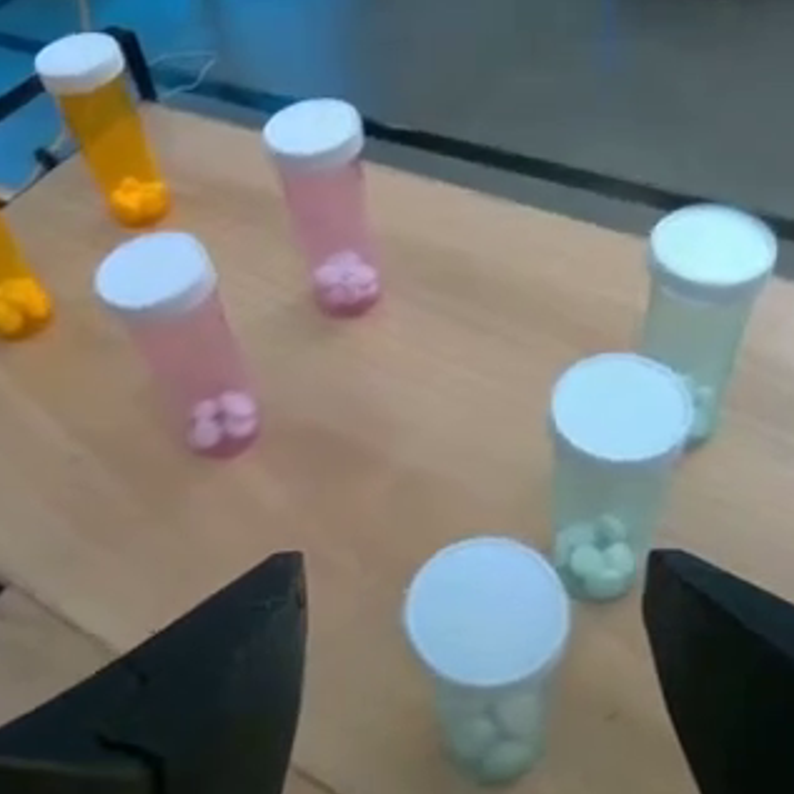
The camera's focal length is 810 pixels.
Q: Does the white cap located at column 487, row 597 measure more than 2 in in width?
A: No
Q: Tell me whether the white cap located at column 487, row 597 is left or right of the pink bottle located at column 154, row 276 in the image.
A: Right
Q: In the image, should the white cap located at column 487, row 597 move up or down to reach the pink bottle located at column 154, row 276?
A: Up
